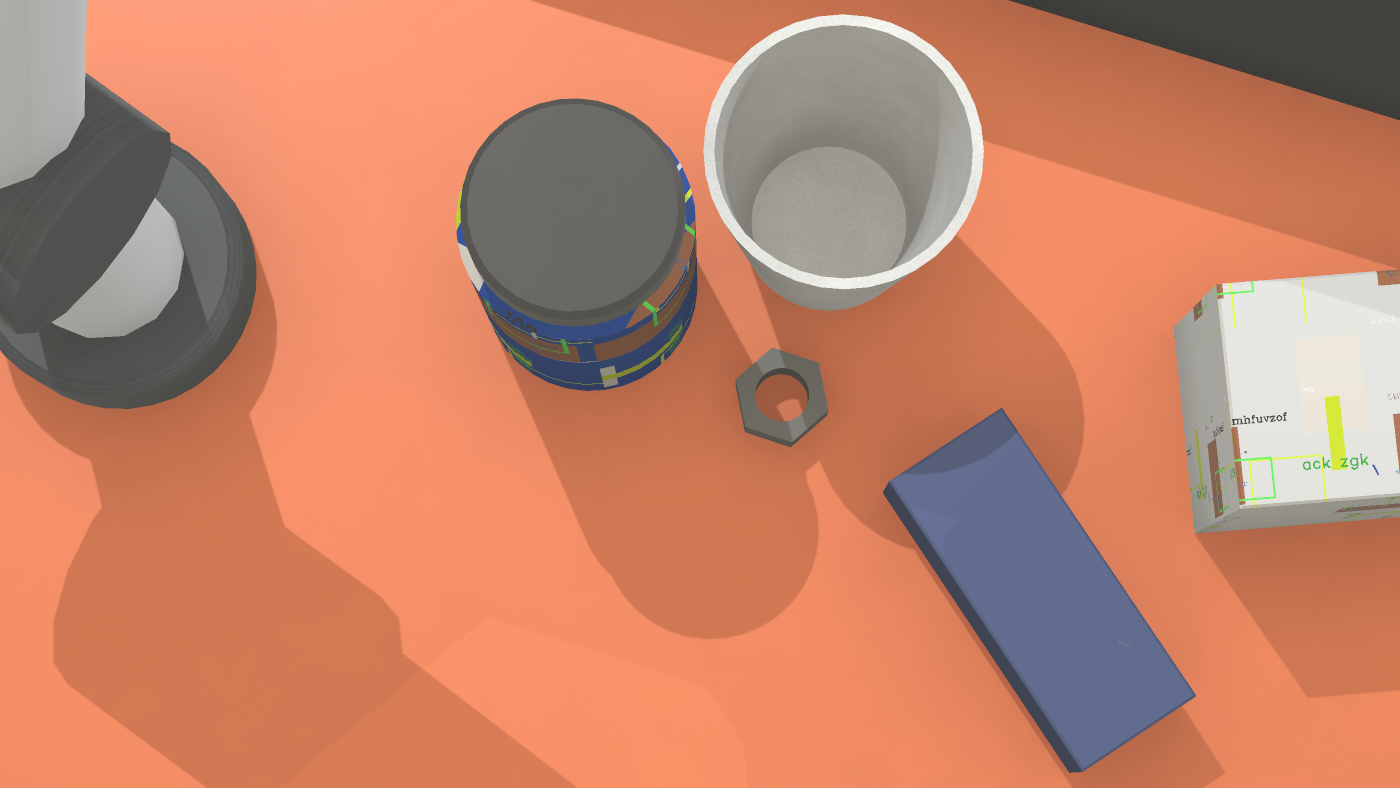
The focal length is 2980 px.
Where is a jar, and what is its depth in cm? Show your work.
Location: (580, 243)
Edge pixels: (459, 248), (695, 240)
Apparent span = sqrt((695 - 459)^2 + (248 - 240)^2) = 236 px
True span: about 6.5 cm
Depth = focal length * true span / apparent span = 2980 * 6.5 / 236 = 82.1 cm
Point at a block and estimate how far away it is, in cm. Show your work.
Location: (1037, 592)
Edge pixels: (941, 447), (1134, 737)
Apparent span = sqrt((1134 - 941)^2 + (737 - 447)^2) = 348 px
True span: about 10.1 cm
Depth = focal length * true span / apparent span = 2980 * 10.1 / 348 = 86.5 cm
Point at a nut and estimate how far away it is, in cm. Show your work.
Location: (791, 368)
Edge pixels: (736, 382), (827, 412)
Apparent span = sqrt((827 - 736)^2 + (412 - 382)^2) = 96 px
True span: about 2.9 cm
Depth = focal length * true span / apparent span = 2980 * 2.9 / 96 = 90.0 cm
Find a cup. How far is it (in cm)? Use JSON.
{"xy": [842, 157], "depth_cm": 92.2}
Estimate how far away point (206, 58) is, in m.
0.931
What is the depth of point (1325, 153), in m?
0.926
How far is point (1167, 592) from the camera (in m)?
0.908
